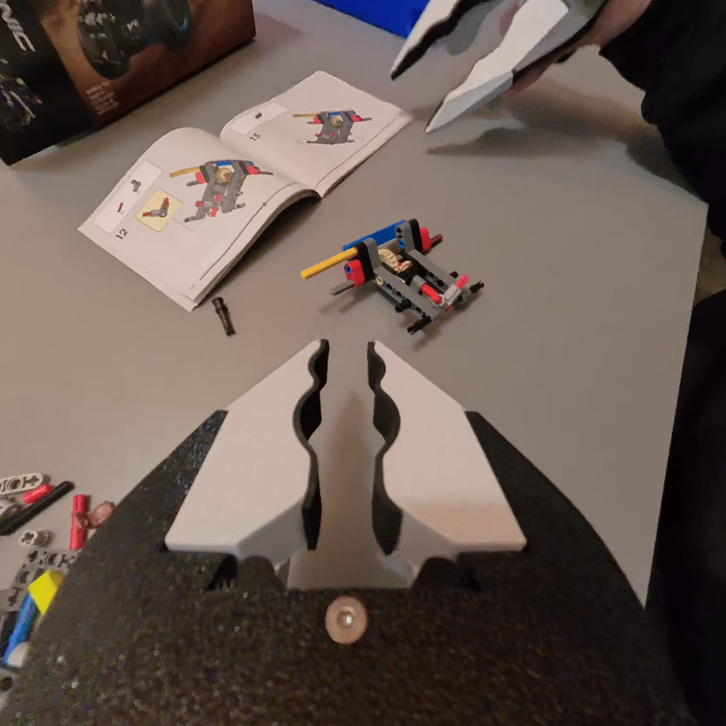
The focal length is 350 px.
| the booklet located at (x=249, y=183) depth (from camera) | 9 inches |
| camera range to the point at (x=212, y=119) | 12 inches |
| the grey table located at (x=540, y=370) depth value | 9 inches |
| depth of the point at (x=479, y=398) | 8 inches |
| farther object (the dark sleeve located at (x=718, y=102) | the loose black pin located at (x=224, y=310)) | The dark sleeve |
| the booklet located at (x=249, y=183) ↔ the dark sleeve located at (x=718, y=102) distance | 13 inches |
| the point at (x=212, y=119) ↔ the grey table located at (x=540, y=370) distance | 13 inches |
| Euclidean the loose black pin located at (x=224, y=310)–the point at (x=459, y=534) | 7 inches |
